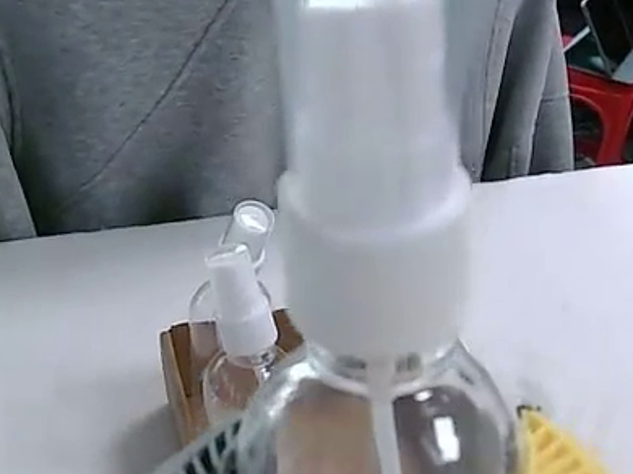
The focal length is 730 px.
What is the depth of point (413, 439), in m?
0.095
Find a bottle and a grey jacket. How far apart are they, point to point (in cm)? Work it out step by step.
Bottle: at (245, 323), depth: about 29.3 cm
Grey jacket: at (57, 83), depth: about 47.8 cm
Offset across the image: about 20.8 cm
Depth offset = 47.8 - 29.3 = 18.5 cm
Distance = sqrt(offset across the image^2 + depth offset^2) = sqrt(20.8^2 + 18.5^2) = 27.8 cm
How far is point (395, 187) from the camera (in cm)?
8.0
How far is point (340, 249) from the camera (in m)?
0.083
